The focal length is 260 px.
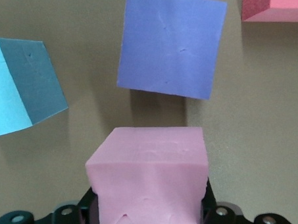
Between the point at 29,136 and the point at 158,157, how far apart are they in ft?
0.509

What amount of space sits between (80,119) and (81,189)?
6.7 centimetres

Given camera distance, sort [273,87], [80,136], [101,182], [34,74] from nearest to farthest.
[101,182], [34,74], [273,87], [80,136]

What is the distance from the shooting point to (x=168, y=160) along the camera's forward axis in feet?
0.413

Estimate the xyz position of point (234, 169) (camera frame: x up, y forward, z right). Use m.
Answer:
(-0.052, 0.229, 0.078)

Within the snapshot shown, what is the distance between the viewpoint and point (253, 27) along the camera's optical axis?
20.1 centimetres

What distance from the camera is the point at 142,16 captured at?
0.491ft

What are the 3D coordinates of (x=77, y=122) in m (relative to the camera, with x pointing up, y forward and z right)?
(-0.009, 0.231, -0.063)

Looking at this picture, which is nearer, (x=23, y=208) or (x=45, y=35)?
(x=45, y=35)

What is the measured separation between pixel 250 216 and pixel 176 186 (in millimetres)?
151

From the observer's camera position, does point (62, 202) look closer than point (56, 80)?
No

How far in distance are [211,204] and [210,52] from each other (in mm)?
85

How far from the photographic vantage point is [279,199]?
0.762 feet

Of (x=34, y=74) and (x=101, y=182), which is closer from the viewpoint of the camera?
(x=101, y=182)

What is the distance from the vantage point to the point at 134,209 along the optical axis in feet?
0.443

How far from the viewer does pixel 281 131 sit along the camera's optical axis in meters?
0.218

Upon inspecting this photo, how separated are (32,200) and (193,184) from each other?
0.187m

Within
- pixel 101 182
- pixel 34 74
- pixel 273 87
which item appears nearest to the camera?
pixel 101 182

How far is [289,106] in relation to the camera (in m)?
0.213

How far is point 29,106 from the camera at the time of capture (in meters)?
0.173

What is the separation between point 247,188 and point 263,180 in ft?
0.056

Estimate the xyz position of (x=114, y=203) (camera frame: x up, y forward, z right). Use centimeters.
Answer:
(-4.7, 13.5, -1.7)

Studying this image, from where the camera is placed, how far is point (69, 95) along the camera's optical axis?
0.226m
